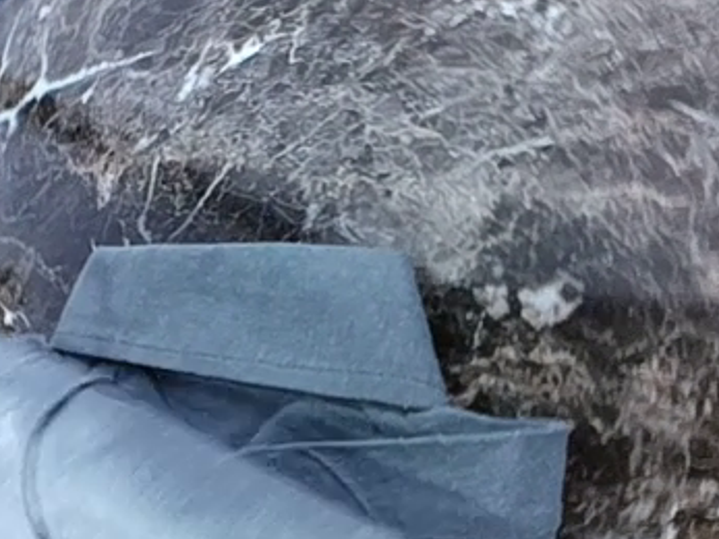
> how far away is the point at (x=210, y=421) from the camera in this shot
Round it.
Approximately 21 cm
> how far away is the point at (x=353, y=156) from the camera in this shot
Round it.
Approximately 22 cm
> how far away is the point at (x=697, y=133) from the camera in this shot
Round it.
Approximately 16 cm
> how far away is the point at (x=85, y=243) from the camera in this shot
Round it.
Approximately 29 cm
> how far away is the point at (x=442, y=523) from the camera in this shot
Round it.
Approximately 16 cm
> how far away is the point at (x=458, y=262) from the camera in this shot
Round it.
Approximately 19 cm
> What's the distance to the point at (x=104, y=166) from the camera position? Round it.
Approximately 29 cm
